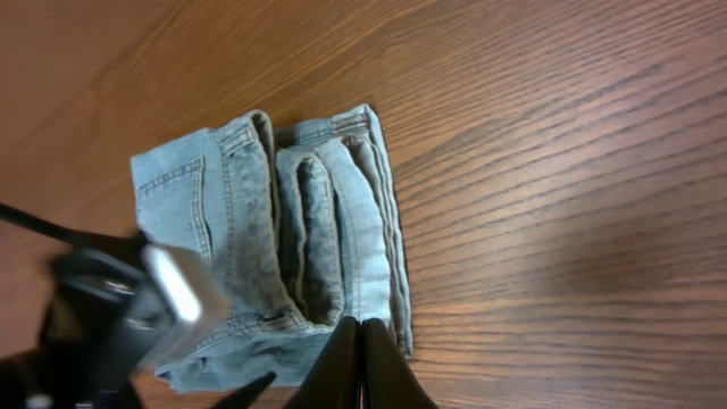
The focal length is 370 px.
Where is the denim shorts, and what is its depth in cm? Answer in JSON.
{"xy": [268, 199], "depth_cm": 28.9}
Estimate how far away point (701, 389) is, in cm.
19.8
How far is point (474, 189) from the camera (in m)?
0.258
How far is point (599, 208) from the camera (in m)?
0.220
